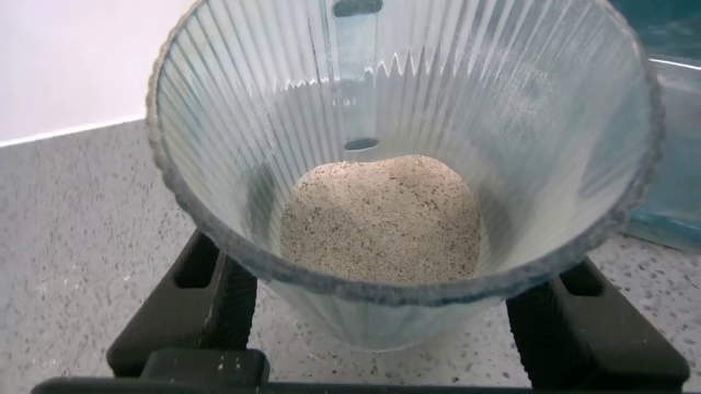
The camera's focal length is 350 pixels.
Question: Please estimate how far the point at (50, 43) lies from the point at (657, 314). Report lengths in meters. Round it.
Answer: ~0.51 m.

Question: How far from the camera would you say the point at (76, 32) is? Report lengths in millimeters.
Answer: ~315 mm.

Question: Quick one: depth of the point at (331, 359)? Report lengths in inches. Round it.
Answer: ~9 in.

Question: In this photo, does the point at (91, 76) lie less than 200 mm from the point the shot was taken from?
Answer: No.

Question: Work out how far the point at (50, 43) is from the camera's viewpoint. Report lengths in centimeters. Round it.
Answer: ~32 cm.

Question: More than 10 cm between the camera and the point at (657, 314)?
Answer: Yes.

